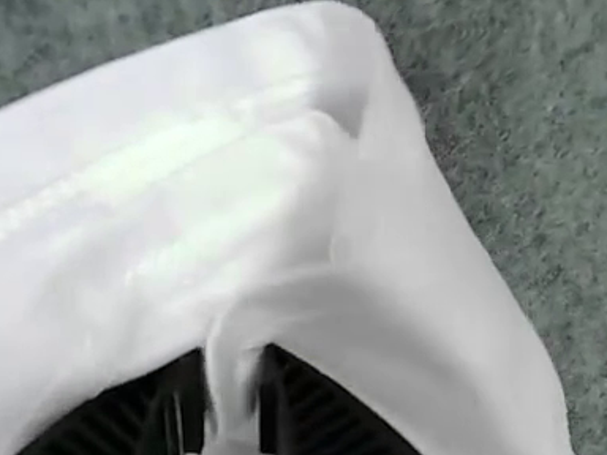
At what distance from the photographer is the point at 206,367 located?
0.124 metres

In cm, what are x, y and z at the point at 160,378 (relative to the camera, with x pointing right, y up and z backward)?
(-2.3, -2.5, -11.6)

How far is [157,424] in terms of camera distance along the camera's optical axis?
0.109 m

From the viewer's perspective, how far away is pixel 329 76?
12.5cm

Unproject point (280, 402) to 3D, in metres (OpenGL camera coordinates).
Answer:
(-0.004, -0.027, -0.111)

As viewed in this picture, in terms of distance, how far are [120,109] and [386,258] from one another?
53 mm

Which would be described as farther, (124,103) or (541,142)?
(541,142)

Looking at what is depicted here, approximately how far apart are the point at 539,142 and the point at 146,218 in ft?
0.307

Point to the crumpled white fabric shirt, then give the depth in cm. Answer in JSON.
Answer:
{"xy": [139, 198], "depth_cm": 12.0}

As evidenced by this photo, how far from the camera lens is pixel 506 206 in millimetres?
168

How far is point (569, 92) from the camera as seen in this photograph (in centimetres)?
16.8

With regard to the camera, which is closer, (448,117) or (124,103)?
(124,103)

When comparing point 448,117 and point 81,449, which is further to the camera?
point 448,117

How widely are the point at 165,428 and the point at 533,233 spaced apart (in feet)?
0.331

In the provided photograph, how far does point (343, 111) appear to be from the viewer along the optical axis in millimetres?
127

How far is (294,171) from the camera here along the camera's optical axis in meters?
0.124

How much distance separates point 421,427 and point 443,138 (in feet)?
0.198

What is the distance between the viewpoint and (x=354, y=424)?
0.106 meters
